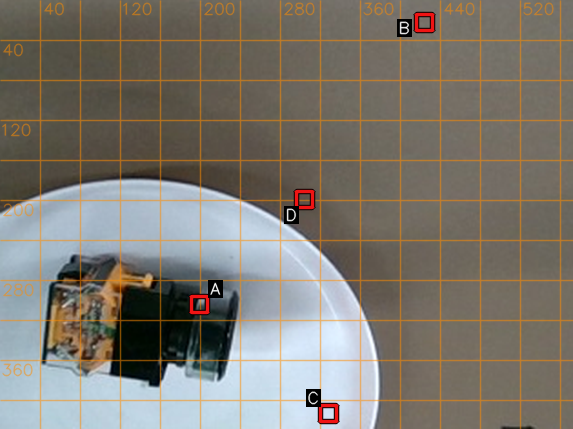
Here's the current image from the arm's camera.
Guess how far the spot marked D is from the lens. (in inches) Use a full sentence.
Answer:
The distance between the lens and the spot marked D is 10.8 inches.
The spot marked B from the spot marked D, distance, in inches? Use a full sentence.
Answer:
From the spot marked B to the spot marked D it is 3.2 inches.
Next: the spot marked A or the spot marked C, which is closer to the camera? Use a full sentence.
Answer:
For the spot marked A versus the spot marked C, closer to the camera is the spot marked A.
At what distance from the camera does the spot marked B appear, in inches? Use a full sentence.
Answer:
The picture puts the spot marked B at a depth of 10.0 inches.
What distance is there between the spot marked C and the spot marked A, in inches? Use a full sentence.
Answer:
The actual distance between the spot marked C and the spot marked A is close to 3.3 inches.
